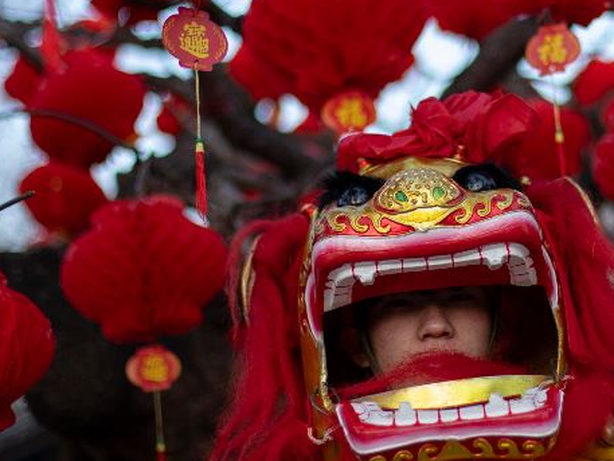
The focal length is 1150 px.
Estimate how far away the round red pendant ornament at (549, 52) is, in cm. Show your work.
Endpoints: (525, 50), (581, 50)
Real size ~ 16.6 cm
Size in the image = 581 - 525 = 56 px
Distance = focal length * real size / size in the image = 1150 * 16.6 / 56 = 340.9 cm
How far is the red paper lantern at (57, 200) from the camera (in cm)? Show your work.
Endpoints: (36, 166), (87, 228)
Real size ~ 30.6 cm
Size in the image = sqrt((87 - 36)**2 + (228 - 166)**2) = 80 px
Distance = focal length * real size / size in the image = 1150 * 30.6 / 80 = 439.9 cm
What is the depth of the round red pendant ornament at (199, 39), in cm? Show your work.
Endpoints: (171, 14), (218, 64)
Real size ~ 15.5 cm
Size in the image = sqrt((218 - 171)**2 + (64 - 14)**2) = 69 px
Distance = focal length * real size / size in the image = 1150 * 15.5 / 69 = 258.3 cm
